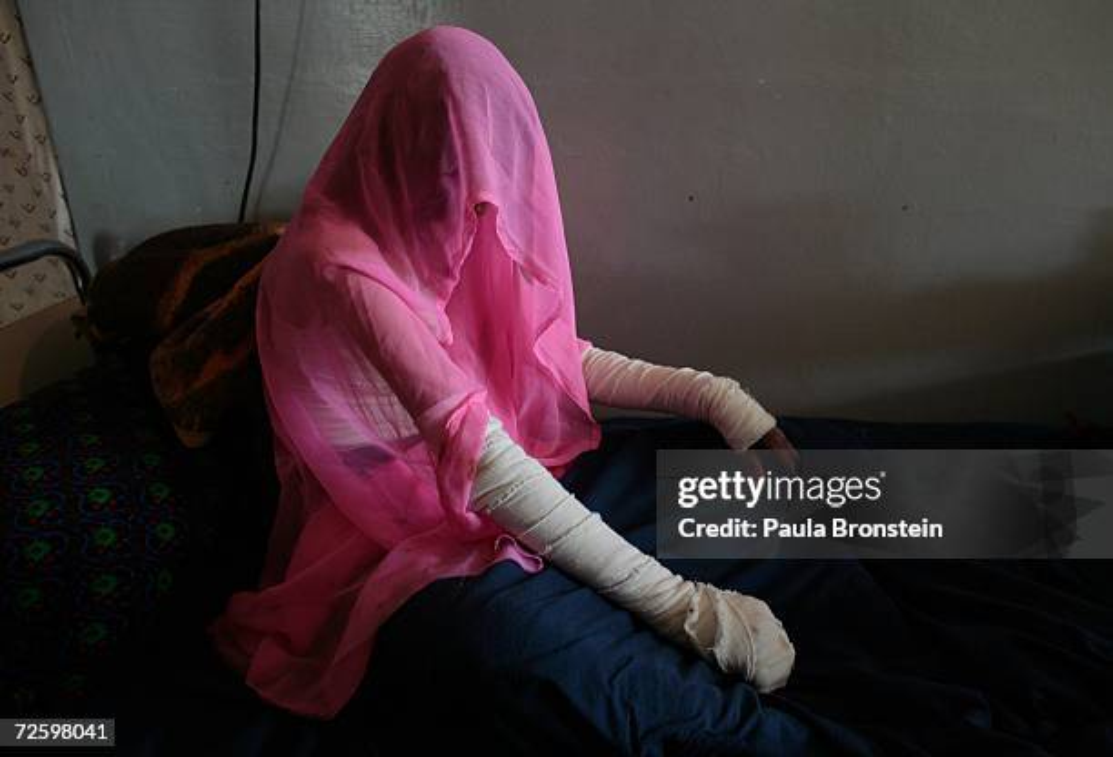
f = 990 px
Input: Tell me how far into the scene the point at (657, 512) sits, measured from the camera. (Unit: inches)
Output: approx. 59.4 in
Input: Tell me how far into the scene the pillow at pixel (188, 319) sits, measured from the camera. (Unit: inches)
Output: approx. 59.6 in
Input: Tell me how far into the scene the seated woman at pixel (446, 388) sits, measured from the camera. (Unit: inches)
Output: approx. 49.1 in
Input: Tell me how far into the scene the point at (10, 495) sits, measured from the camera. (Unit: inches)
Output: approx. 50.8 in
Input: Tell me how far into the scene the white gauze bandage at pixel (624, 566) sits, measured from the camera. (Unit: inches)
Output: approx. 49.6 in
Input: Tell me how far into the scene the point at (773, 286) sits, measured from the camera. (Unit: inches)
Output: approx. 73.4 in
